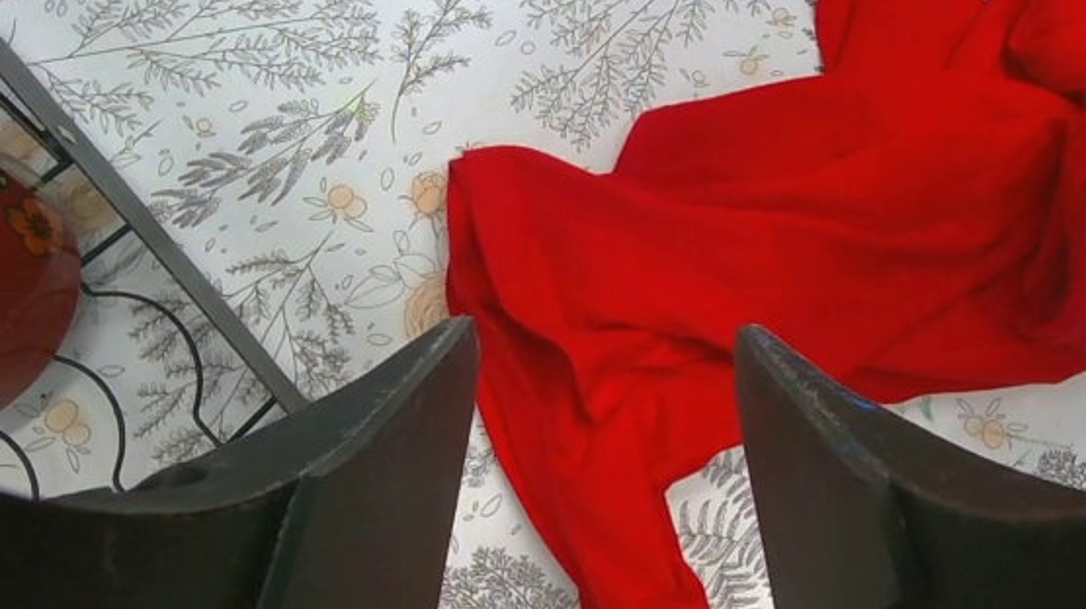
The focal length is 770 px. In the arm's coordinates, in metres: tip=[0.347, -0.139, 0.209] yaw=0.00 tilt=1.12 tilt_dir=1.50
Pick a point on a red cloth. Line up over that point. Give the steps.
Red cloth: at (918, 209)
Going straight down, the gripper lands at: (546, 388)
Gap right in the picture ≈ 0.157 m
Gap up in the picture ≈ 0.076 m
Picture right, in the arm's axes = (cos(yaw), sin(yaw)) = (cos(0.00), sin(0.00)) = (1.000, 0.000)
Picture up, in the arm's axes = (-sin(yaw), cos(yaw)) = (0.000, 1.000)
Move = gap right × picture right + gap up × picture up = 0.157 × (1.000, 0.000) + 0.076 × (0.000, 1.000) = (0.157, 0.076) m
Goal = tip + move = (0.347, -0.139) + (0.157, 0.076) = (0.504, -0.063) m
Length of the move = √(0.157² + 0.076²) = 0.174 m
Lined up before the move (within 0.02 m)? 0.174 ≥ 0.02, so no
